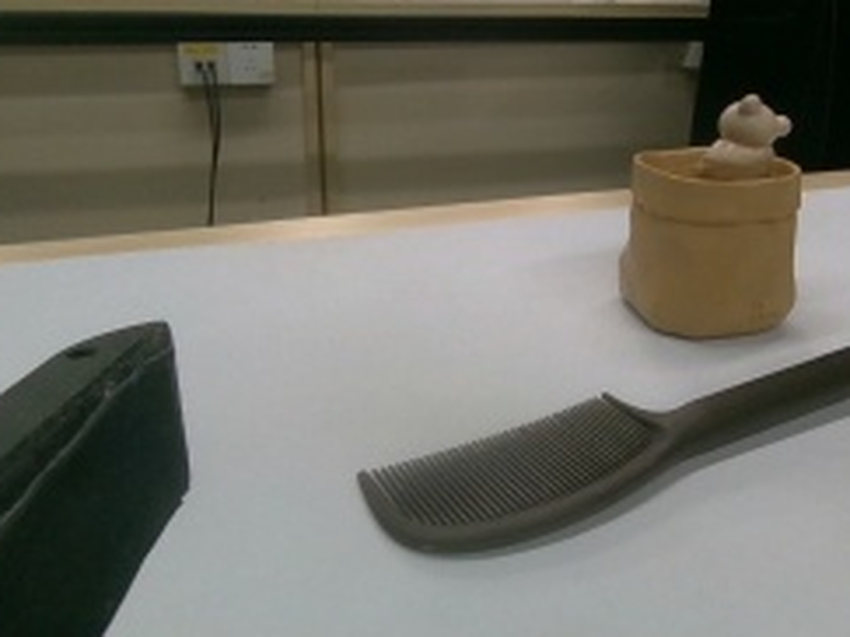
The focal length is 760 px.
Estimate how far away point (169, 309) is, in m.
0.365
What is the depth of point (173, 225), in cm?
143.6
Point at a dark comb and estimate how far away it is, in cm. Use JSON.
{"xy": [599, 456], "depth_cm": 25.8}
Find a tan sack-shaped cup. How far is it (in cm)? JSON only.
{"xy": [711, 243], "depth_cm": 33.4}
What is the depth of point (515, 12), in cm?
151.5
